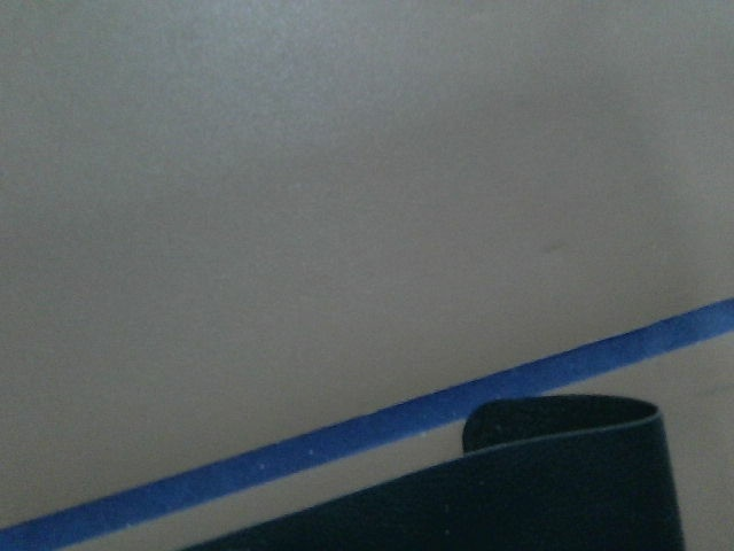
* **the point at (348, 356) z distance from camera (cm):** 15.5
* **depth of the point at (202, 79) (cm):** 15.4
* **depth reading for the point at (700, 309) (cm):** 16.6
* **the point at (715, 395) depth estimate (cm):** 16.5
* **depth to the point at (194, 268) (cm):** 15.2
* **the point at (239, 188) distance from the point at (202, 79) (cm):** 3.3
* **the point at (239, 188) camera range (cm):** 15.4
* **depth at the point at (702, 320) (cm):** 16.6
